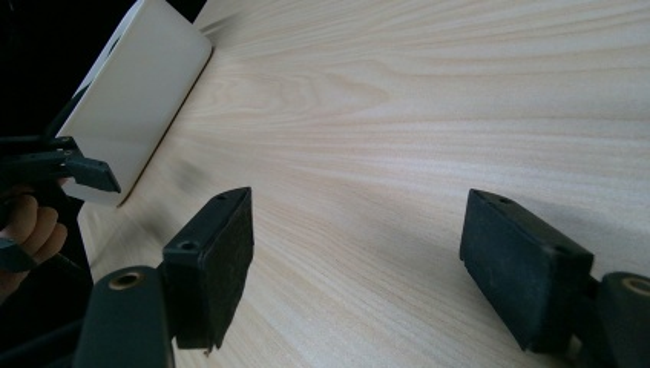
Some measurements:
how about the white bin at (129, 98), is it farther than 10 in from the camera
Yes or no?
Yes
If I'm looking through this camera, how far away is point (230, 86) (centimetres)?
35.2
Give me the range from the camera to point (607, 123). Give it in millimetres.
105
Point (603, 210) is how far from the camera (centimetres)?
9.6
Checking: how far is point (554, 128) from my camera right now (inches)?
4.5
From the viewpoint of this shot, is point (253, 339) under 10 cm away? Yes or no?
No
